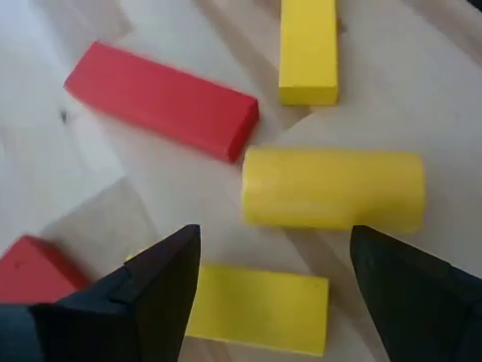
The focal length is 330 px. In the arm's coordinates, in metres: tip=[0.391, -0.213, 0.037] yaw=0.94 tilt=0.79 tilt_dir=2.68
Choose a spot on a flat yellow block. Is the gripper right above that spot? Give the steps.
Flat yellow block: at (257, 304)
Spot straight below the gripper: (283, 255)
Error right in the image ~ -0.009 m
Error up in the image ~ -0.019 m
Image right, in the arm's axes = (cos(yaw), sin(yaw)) = (cos(0.94), sin(0.94)) = (0.590, 0.808)
Image up, in the arm's axes = (-sin(yaw), cos(yaw)) = (-0.808, 0.590)
Move = error right * image right + error up * image up = -0.009 * (0.590, 0.808) + (-0.019) * (-0.808, 0.590) = (0.010, -0.018) m
Goal = tip + move = (0.391, -0.213) + (0.010, -0.018) = (0.401, -0.231) m
Distance to move = sqrt(0.010**2 + (-0.018)**2) = 0.021 m
Lined up (within 0.02 m)? 0.021 >= 0.02, so no
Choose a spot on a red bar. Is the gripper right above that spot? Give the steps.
Red bar: at (162, 98)
Spot straight below the gripper: (283, 255)
Error right in the image ~ -0.048 m
Error up in the image ~ 0.067 m
Image right, in the arm's axes = (cos(yaw), sin(yaw)) = (cos(0.94), sin(0.94)) = (0.590, 0.808)
Image up, in the arm's axes = (-sin(yaw), cos(yaw)) = (-0.808, 0.590)
Move = error right * image right + error up * image up = -0.048 * (0.590, 0.808) + 0.067 * (-0.808, 0.590) = (-0.082, 0.001) m
Goal = tip + move = (0.391, -0.213) + (-0.082, 0.001) = (0.309, -0.212) m
Distance to move = sqrt((-0.082)**2 + 0.001**2) = 0.082 m
Lined up (within 0.02 m)? 0.082 >= 0.02, so no
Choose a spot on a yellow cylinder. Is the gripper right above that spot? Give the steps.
Yellow cylinder: at (334, 188)
Spot straight below the gripper: (283, 255)
Error right in the image ~ 0.020 m
Error up in the image ~ 0.016 m
Image right, in the arm's axes = (cos(yaw), sin(yaw)) = (cos(0.94), sin(0.94)) = (0.590, 0.808)
Image up, in the arm's axes = (-sin(yaw), cos(yaw)) = (-0.808, 0.590)
Move = error right * image right + error up * image up = 0.020 * (0.590, 0.808) + 0.016 * (-0.808, 0.590) = (-0.001, 0.026) m
Goal = tip + move = (0.391, -0.213) + (-0.001, 0.026) = (0.390, -0.187) m
Distance to move = sqrt((-0.001)**2 + 0.026**2) = 0.026 m
Lined up (within 0.02 m)? 0.026 >= 0.02, so no
